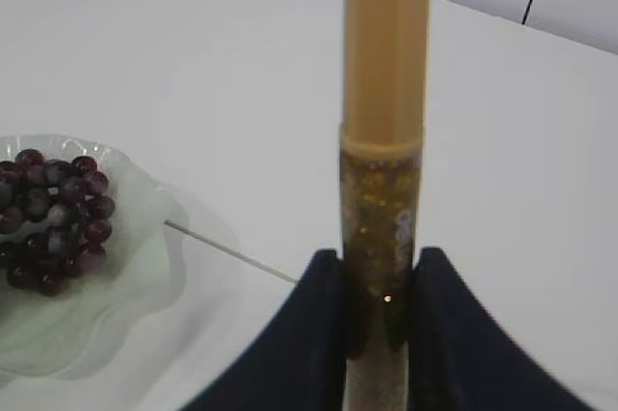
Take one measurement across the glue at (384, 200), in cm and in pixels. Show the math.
Actual size ~ 1.3 cm
Edges: (340, 199), (418, 201)
Apparent size = sqrt((418 - 340)**2 + (201 - 199)**2) = 78 px
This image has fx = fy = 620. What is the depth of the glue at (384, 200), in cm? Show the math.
Depth = focal length * actual size / apparent size = 620 * 1.3 / 78 = 10.3 cm
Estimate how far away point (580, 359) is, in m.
0.458
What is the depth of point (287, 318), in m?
0.091
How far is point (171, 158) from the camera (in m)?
0.568
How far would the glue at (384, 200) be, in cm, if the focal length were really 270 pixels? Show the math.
Depth = focal length * actual size / apparent size = 270 * 1.3 / 78 = 4.5 cm
